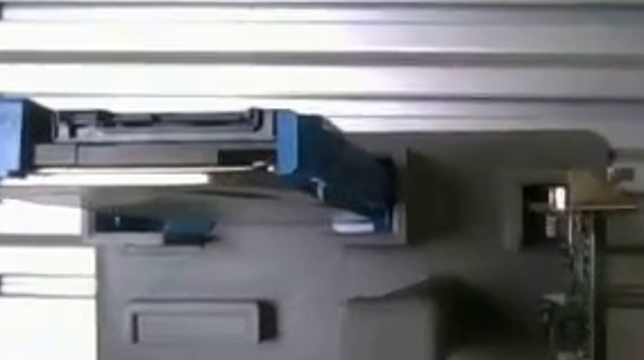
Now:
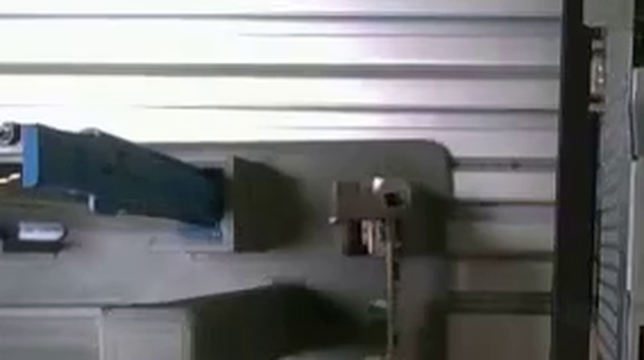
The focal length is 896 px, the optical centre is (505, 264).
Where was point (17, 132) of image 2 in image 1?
[260, 118]
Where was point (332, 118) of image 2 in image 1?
[487, 109]
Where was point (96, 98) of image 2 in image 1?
[242, 88]
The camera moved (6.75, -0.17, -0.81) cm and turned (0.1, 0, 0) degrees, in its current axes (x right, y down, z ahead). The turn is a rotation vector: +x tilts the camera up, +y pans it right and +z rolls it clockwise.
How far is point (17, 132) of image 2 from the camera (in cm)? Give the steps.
Match in image 1: (260, 118)
Lens distortion: too large to triangulate
Depth by eye ≈ 23.5 cm
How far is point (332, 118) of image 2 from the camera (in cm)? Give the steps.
Match in image 1: (487, 109)
Lens distortion: small
With the camera's turn undone = (487, 109) rotated by (-0.1, 0, 0) degrees = (487, 111)
Shift in x = 487 - 332 = 155 px
Pixels from centre = 487 - 505 = -18 px
Depth = (focal length * move right - pixels from centre * move ahead) / shift = (896 * 6.75 - (-18) * (-0.81)) / 155 = (6048 - 14.58) / 155 = 6033.42 / 155 = 38.9 cm
